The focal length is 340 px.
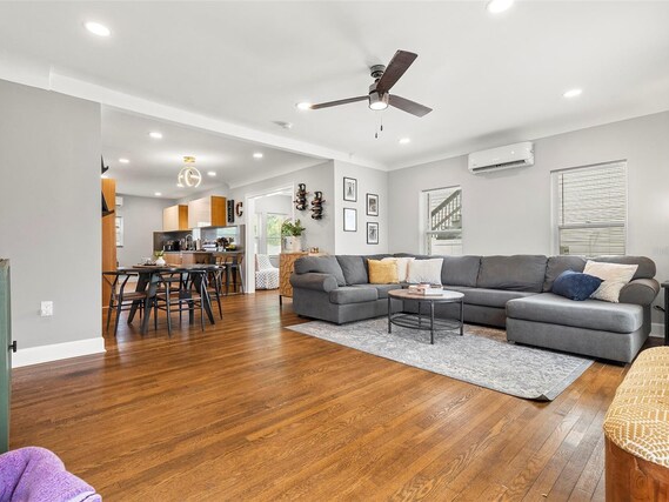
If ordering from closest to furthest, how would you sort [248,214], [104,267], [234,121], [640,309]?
[640,309], [234,121], [104,267], [248,214]

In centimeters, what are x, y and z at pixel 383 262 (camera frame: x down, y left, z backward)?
(18, -75, -527)

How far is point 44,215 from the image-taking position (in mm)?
2939

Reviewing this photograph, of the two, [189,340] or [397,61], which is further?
[189,340]

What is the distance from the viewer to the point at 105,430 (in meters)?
1.83

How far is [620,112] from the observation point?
4.11 m

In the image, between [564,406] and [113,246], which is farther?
[113,246]

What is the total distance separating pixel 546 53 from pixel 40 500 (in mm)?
3861

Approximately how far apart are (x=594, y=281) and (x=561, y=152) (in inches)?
78.9

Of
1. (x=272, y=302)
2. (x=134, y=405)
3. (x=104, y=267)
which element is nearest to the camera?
(x=134, y=405)

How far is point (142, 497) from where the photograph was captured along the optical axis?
4.38 feet

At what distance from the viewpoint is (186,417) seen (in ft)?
6.52

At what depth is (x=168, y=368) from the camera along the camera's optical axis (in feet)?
9.19

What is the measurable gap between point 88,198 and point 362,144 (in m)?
3.77

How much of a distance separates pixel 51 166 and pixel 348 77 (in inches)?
113

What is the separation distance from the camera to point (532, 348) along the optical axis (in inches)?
134

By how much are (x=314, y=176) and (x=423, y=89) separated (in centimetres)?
299

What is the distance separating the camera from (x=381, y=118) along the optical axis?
4.30 meters

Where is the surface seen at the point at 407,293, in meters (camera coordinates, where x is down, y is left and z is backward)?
(0.48, -0.83, -3.93)

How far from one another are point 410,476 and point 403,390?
905 mm

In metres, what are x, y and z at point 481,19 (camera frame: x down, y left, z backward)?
(-1.62, -1.02, -2.42)

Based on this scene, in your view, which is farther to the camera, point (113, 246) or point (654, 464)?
point (113, 246)

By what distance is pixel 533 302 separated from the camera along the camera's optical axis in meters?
3.45
